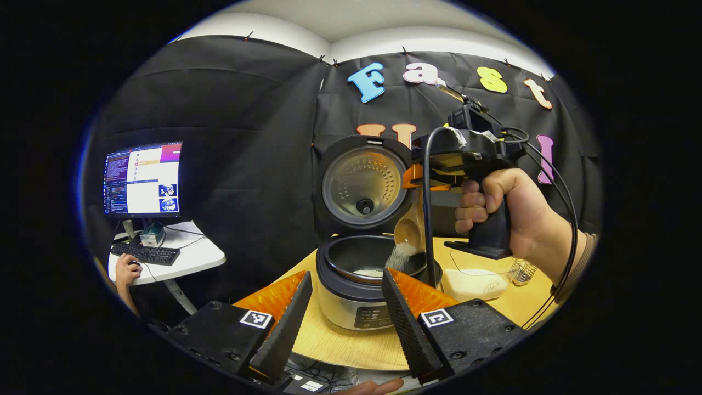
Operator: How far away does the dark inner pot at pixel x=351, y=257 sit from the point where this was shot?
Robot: 346 millimeters
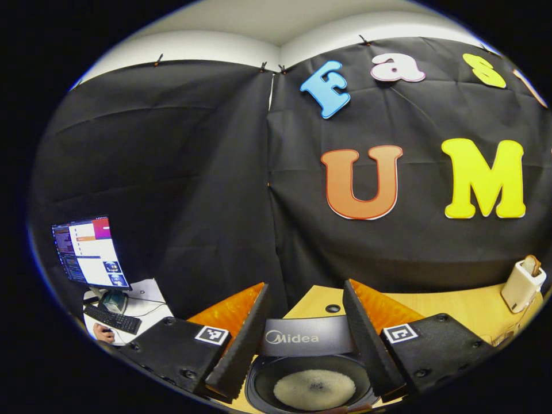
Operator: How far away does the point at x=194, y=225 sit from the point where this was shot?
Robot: 729 millimeters
